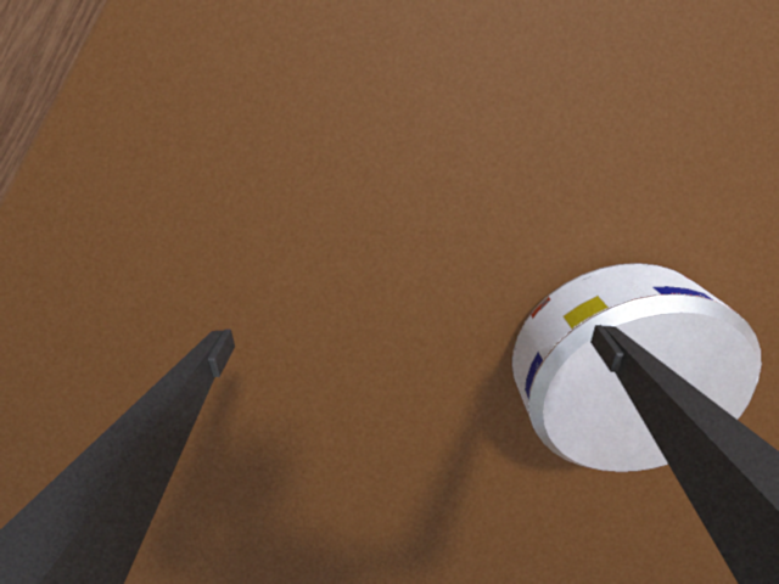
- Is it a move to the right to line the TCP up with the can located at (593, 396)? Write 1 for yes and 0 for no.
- 1
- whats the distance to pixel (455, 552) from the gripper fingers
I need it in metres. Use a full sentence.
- From the fingertips, the distance to pixel (455, 552) comes to 0.20 m.
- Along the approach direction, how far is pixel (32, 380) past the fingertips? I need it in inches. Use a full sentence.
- The remaining forward travel before the fingers are even with pixel (32, 380) is 2 in.
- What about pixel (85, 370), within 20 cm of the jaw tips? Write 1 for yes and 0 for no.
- 1
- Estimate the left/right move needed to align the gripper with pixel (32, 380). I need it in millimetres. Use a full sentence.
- Compared with the fingertips, pixel (32, 380) sits off to the side by 176 mm to the left.
